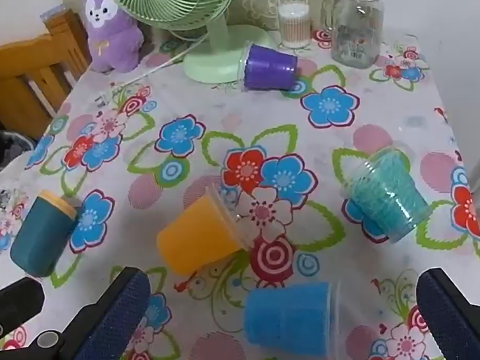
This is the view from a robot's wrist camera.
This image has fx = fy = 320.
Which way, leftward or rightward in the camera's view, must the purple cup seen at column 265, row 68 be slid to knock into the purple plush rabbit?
leftward

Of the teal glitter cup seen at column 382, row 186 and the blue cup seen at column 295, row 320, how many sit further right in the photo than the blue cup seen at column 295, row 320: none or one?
one

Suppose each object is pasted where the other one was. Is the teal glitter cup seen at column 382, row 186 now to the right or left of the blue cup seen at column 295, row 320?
left

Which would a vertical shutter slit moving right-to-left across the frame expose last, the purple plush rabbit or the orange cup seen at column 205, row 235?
the purple plush rabbit

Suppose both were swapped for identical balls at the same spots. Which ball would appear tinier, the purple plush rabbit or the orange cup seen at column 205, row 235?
the purple plush rabbit

